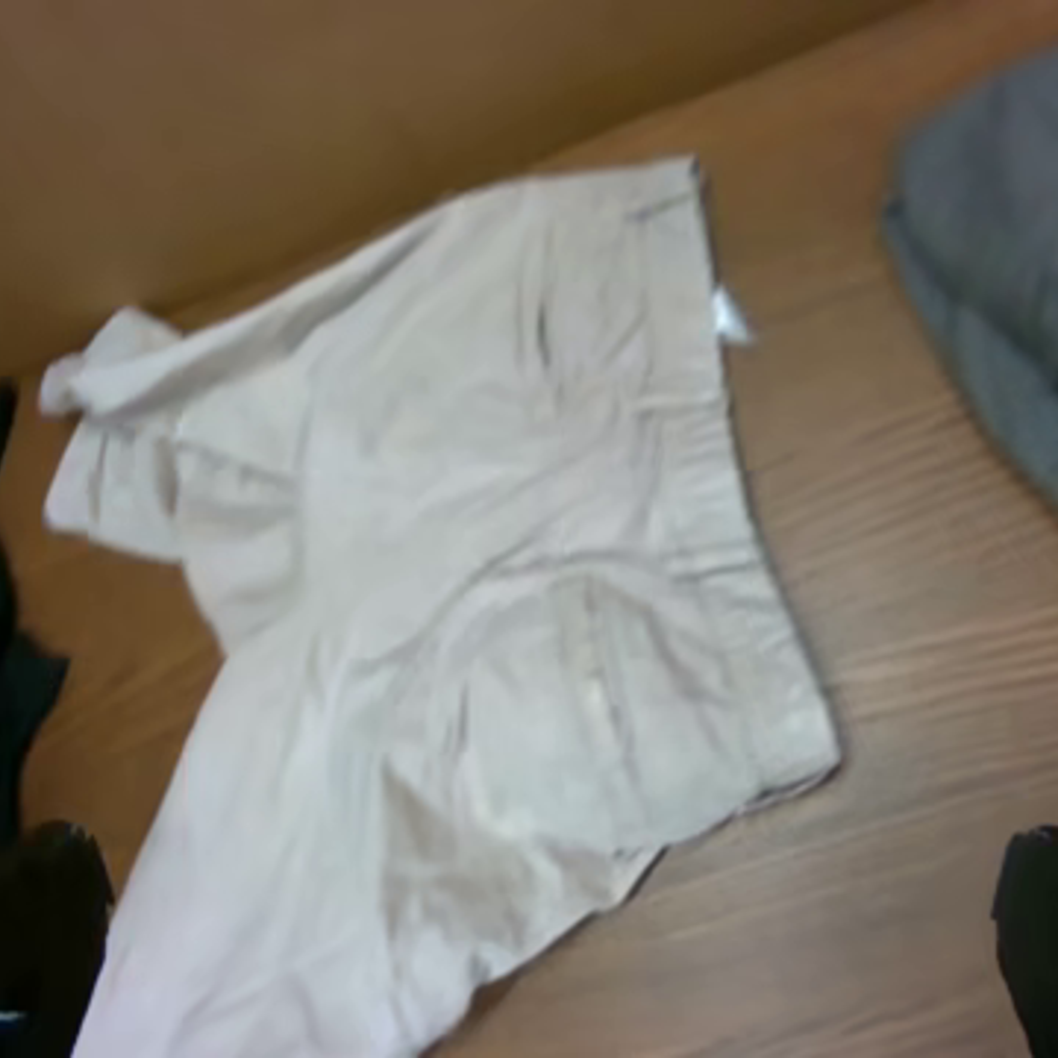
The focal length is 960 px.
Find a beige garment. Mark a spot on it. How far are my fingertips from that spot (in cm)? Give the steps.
Where the fingertips would meet: pixel (547, 875), depth ~ 9.5 cm
Beige garment: pixel (418, 456), depth ~ 57.2 cm
Forward = object depth - fingertip depth = 57.2 - 9.5 = 47.7 cm
Right of the fingertips ~ -7.8 cm
Down from the fingertips ~ -7.6 cm
Total distance = sqrt(forward**2 + right**2 + down**2) = sqrt(47.7**2 + (-7.8)**2 + (-7.6)**2) = 48.9 cm
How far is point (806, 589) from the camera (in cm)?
51.5
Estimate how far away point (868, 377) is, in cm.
53.6
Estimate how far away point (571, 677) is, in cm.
51.4
